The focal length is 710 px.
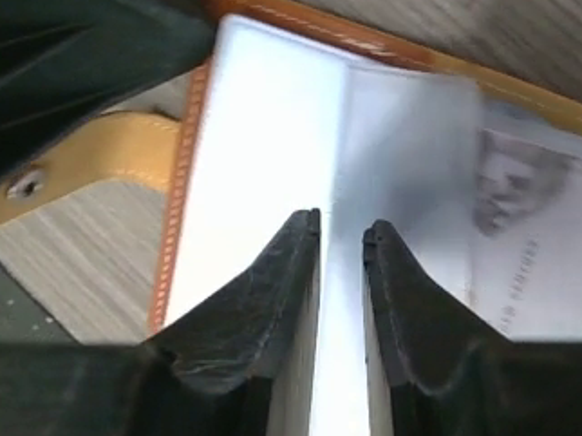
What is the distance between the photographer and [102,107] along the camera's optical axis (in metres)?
0.153

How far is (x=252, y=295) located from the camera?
100mm

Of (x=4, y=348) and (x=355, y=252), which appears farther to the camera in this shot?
(x=355, y=252)

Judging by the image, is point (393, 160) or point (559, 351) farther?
point (393, 160)

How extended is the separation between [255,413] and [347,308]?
0.354ft

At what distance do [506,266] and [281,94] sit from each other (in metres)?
0.062

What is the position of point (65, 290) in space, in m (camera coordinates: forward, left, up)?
(0.232, 0.070, -0.022)

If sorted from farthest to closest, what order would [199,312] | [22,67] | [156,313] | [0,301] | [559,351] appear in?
[0,301]
[156,313]
[22,67]
[199,312]
[559,351]

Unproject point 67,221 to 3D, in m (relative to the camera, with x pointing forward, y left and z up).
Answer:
(0.220, 0.067, -0.001)

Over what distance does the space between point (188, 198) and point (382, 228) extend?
64mm

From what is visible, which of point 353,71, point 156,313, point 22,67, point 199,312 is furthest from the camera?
point 156,313

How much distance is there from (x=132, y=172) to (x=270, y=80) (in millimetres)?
52

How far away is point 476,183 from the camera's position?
142 millimetres

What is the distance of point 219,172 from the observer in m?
0.172

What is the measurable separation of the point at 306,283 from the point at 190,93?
7.4 centimetres

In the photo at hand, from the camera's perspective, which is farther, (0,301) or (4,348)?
(0,301)

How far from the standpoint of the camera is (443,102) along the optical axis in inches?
5.47

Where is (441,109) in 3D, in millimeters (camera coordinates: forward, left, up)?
(140, -30, 22)

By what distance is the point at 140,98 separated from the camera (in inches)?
7.33

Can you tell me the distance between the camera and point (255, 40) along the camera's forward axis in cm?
15.6

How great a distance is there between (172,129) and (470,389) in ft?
0.495

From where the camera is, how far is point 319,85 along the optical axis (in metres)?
0.154

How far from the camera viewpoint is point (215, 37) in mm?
162
